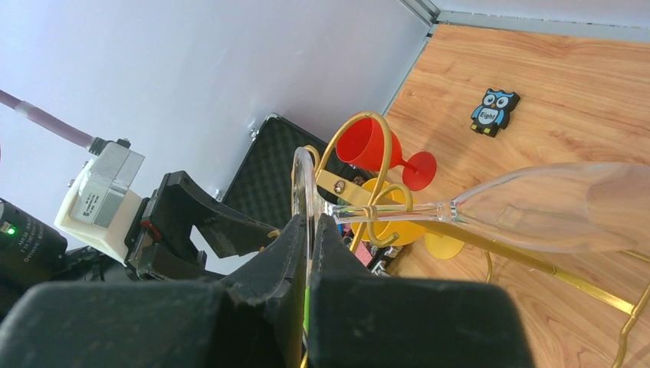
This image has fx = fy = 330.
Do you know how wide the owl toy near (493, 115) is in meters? Around 0.050 meters, I'd say.
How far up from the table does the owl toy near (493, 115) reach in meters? It's 0.020 meters tall.
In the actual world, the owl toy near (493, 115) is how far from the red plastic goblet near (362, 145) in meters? Roughly 0.203 meters.
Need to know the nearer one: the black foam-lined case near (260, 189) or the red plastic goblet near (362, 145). The red plastic goblet is closer to the camera.
